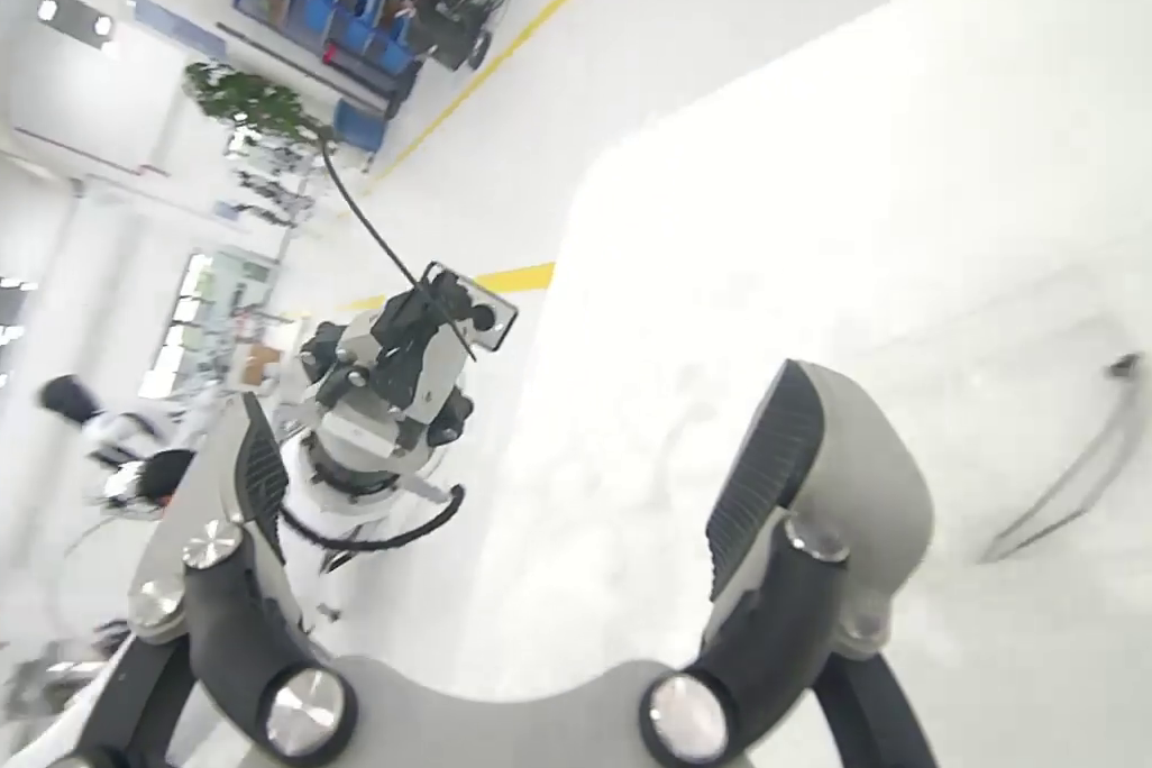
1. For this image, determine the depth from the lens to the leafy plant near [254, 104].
The camera is 514.7 centimeters from the leafy plant near [254, 104].
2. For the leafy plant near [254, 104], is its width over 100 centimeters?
No
